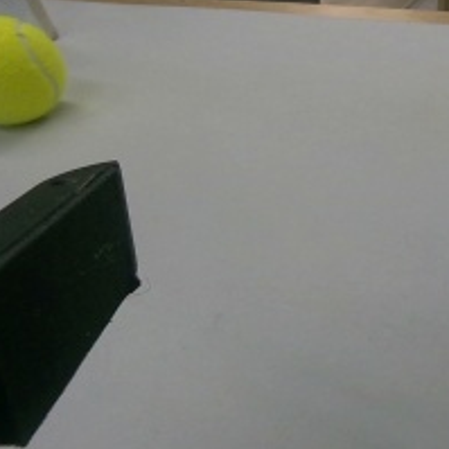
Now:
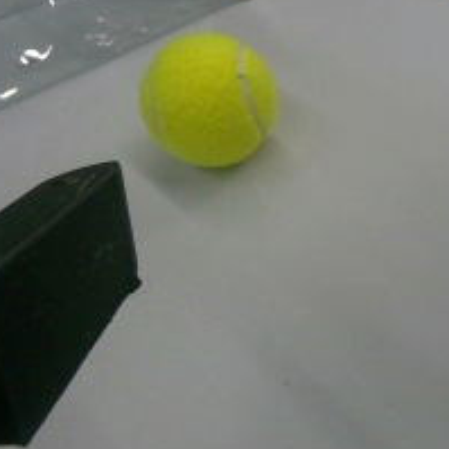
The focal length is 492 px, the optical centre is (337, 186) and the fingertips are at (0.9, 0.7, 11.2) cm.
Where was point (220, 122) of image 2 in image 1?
[6, 68]
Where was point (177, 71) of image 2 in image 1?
out of view
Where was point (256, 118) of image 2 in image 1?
[41, 68]
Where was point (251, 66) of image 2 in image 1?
[30, 31]
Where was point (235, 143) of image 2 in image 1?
[25, 87]
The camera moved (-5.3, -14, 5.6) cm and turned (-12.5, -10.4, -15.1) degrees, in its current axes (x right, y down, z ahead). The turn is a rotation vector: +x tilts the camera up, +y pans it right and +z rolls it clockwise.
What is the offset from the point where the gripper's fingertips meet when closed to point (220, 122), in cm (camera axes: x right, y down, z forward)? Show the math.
Match in image 1: (6, 68)
Lens distortion: small
Corrected for the turn = (6, 68) rotated by (12.5, 10.4, 15.1) degrees = (152, -109)
Disparity in y = -109 - 122 = -231 px
Pixels from centre = -109 - 186 = -295 px
Depth = (focal length * move down - pixels from centre * move ahead) / disparity = (492 * (-14) - (-295) * 5.6) / (-231) = (-6888 - (-1652)) / (-231) = -5236 / (-231) = 22.7 cm
Right of the camera = (x - centre x) * depth / focal length = (220 - 337) * 22.7 / 492 = -5.4 cm
Down from the camera = (y - centre y) * depth / focal length = (122 - 186) * 22.7 / 492 = -3.0 cm
Offset = (right, down, depth) - fingertips = (-5.4, -3.0, 22.7) - (0.9, 0.7, 11.2) = (-6.3, -3.7, 11.5) cm
Between the fingers? no
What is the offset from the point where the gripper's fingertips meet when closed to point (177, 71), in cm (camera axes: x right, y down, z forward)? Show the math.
Match in image 1: out of view, so can't triangulate
Depth by eye ≈ 22.1 cm
Right of the camera = (x - centre x) * depth / focal length = (177 - 337) * 22.1 / 492 = -7.2 cm
Down from the camera = (y - centre y) * depth / focal length = (71 - 186) * 22.1 / 492 = -5.2 cm
Offset = (right, down, depth) - fingertips = (-7.2, -5.2, 22.1) - (0.9, 0.7, 11.2) = (-8.1, -5.9, 10.9) cm
Between the fingers? no
